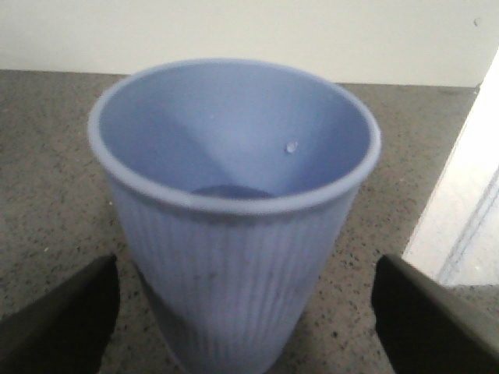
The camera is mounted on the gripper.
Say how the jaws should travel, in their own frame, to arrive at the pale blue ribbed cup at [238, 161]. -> left: 0.6 centimetres, up: 2.1 centimetres, forward: 5.6 centimetres
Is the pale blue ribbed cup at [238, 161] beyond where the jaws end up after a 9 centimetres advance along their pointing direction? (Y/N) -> N
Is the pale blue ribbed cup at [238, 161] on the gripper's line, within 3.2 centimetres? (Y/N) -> Y
